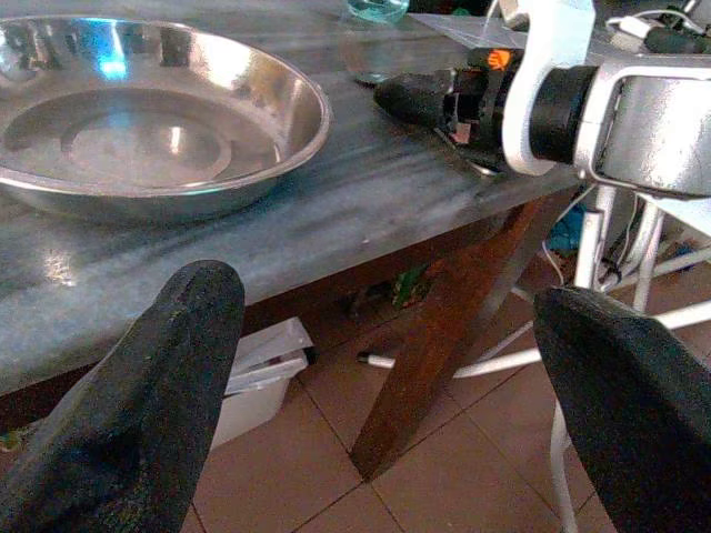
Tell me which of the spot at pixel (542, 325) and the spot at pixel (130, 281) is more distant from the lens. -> The spot at pixel (130, 281).
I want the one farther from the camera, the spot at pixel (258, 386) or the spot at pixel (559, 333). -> The spot at pixel (258, 386).
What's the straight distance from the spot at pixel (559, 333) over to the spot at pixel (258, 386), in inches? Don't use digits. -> Twenty-five inches.
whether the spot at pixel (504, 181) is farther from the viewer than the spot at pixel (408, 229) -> Yes.
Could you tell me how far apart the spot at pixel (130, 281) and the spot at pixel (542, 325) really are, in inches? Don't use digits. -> Five inches.
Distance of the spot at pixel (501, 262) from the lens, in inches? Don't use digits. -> Sixteen inches.
